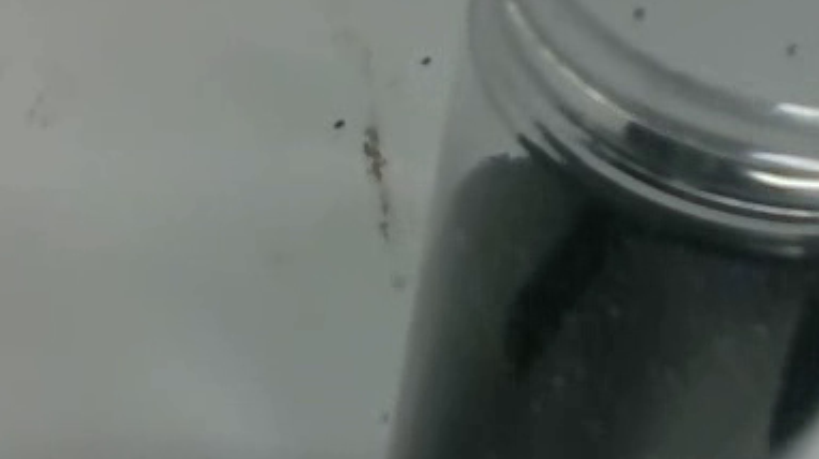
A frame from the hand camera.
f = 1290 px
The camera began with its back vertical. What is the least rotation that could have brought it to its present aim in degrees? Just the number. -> 51
